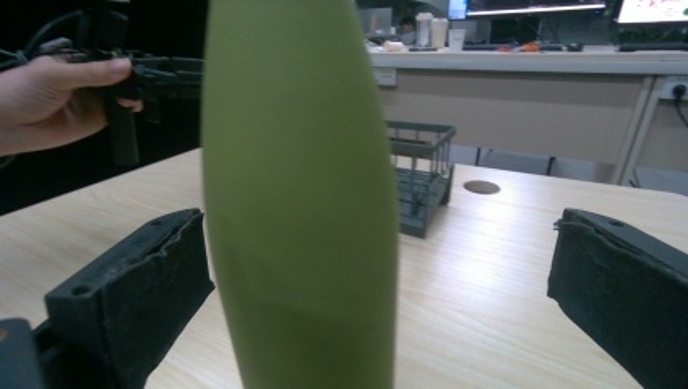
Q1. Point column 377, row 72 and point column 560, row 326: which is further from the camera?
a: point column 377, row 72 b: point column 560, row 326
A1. a: point column 377, row 72

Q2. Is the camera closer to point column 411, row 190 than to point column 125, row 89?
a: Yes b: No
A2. b: No

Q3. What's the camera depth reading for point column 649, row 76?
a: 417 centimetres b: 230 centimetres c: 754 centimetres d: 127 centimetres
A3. d: 127 centimetres

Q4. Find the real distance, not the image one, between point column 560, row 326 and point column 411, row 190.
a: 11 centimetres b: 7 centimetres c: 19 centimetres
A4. c: 19 centimetres

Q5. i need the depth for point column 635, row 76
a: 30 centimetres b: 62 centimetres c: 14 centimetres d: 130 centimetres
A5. d: 130 centimetres

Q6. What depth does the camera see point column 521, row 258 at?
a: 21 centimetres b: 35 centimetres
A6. b: 35 centimetres

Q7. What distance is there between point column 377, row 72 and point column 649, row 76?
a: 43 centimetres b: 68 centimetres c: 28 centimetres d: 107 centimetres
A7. d: 107 centimetres

